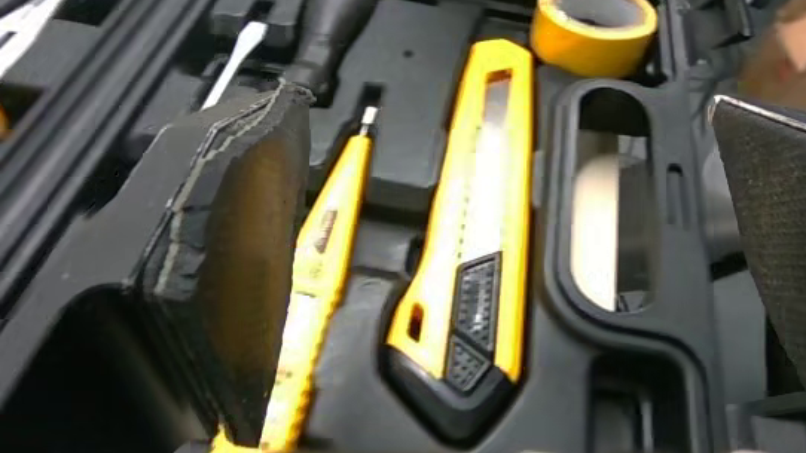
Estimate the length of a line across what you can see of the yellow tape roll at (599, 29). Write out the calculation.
True span ≈ 4.3 cm
Edges: (536, 14), (650, 41)
Span in the image = √((650 - 536)² + (41 - 14)²) = 117 px
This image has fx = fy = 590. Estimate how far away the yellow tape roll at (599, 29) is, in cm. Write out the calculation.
Distance from the camera = focal length × true span / span in the image = 590 × 4.3 / 117 = 21.7 cm
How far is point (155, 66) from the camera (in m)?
0.20
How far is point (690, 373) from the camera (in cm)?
14.8
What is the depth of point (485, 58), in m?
0.22
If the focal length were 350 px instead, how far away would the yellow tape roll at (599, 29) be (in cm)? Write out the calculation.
Distance from the camera = focal length × true span / span in the image = 350 × 4.3 / 117 = 12.9 cm
